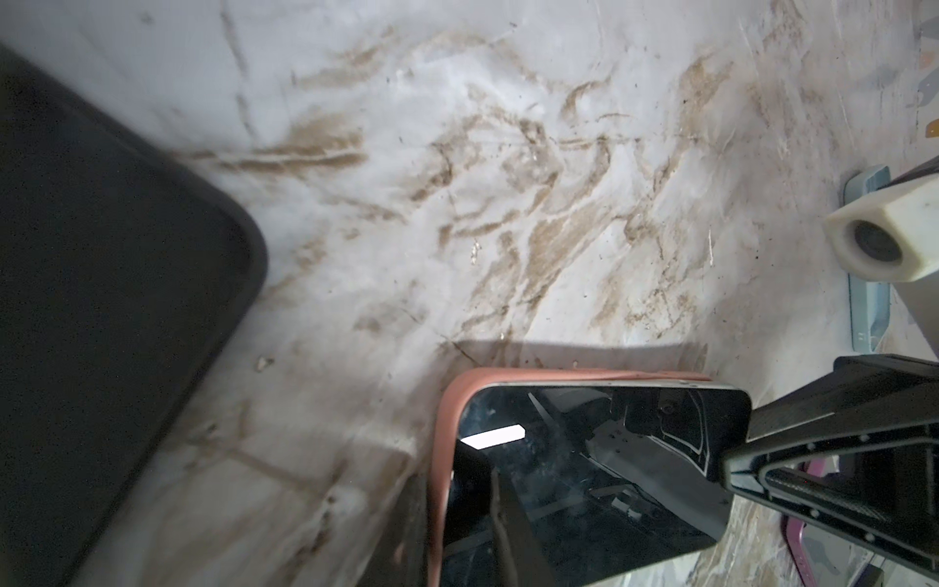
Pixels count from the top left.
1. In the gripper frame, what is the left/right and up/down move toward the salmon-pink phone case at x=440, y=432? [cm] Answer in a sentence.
It needs 0.5 cm left and 1.6 cm up.
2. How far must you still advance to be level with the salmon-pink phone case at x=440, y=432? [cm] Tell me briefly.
Roughly 0.9 cm ahead of the tips.
